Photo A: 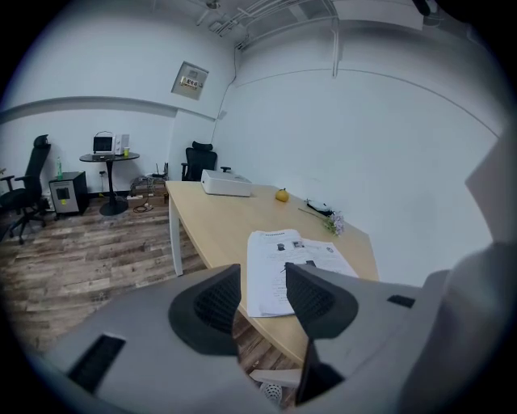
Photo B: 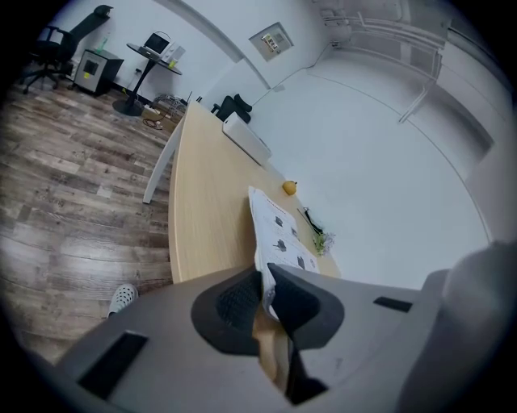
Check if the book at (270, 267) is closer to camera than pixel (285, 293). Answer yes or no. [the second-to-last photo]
no
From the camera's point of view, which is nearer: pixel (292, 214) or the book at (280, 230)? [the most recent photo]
the book at (280, 230)
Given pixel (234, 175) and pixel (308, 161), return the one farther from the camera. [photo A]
pixel (308, 161)
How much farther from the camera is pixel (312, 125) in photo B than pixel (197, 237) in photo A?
0.835 m
